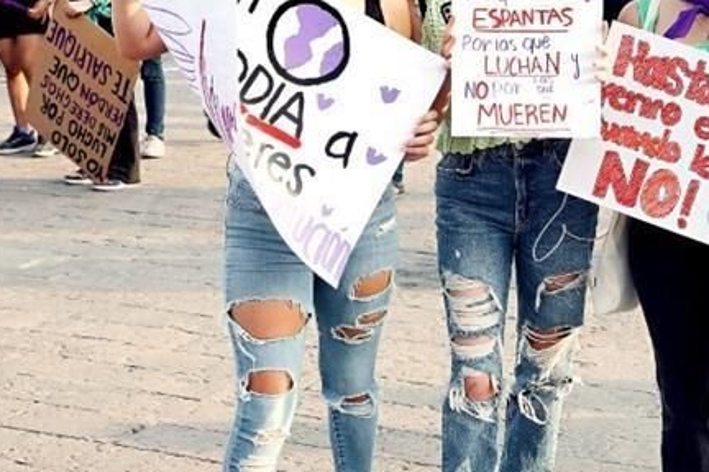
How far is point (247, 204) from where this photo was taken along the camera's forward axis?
3.21m

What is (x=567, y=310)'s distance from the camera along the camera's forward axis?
11.2 feet

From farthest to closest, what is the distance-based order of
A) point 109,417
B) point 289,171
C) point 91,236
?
point 91,236 → point 109,417 → point 289,171

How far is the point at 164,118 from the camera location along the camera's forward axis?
1026 centimetres

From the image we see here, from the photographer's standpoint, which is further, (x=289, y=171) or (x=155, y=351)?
(x=155, y=351)

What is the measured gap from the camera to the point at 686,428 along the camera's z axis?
3358 millimetres

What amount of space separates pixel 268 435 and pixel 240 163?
2.06 feet

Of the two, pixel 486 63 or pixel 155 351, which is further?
pixel 155 351

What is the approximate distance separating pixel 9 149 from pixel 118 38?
6.69m

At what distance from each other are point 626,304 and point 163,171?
5.94 m

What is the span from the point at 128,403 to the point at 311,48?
85.8 inches

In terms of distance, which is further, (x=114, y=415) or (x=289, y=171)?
(x=114, y=415)

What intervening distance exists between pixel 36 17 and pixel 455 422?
6012mm

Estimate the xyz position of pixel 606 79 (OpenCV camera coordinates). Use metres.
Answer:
(0.57, -0.36, 3.23)

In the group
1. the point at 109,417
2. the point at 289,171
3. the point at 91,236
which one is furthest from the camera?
the point at 91,236

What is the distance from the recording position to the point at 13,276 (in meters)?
6.75

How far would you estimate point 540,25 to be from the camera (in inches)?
125

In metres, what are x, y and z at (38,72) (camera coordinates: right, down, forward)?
(-1.69, -0.88, 7.98)

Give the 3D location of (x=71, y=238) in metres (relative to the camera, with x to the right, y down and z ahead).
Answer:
(-1.42, 0.01, 7.44)

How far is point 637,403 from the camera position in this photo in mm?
4828

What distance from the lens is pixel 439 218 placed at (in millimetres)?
3405

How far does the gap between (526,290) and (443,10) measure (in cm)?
69

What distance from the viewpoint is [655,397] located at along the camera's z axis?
16.0 ft
